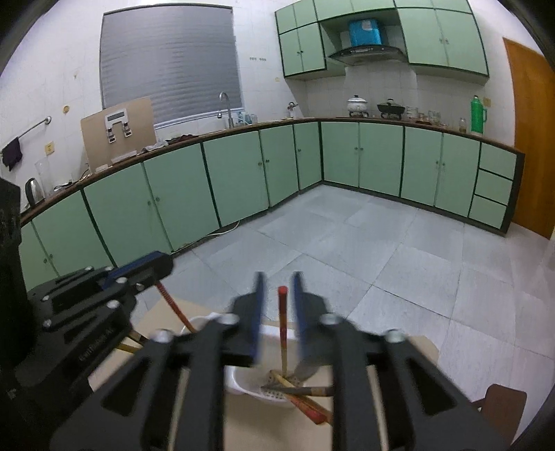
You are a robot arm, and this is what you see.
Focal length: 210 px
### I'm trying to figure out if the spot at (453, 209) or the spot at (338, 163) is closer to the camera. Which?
the spot at (453, 209)

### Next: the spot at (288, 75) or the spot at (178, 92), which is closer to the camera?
the spot at (178, 92)

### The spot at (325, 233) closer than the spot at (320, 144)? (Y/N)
Y

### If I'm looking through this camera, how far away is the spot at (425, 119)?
1.39 m

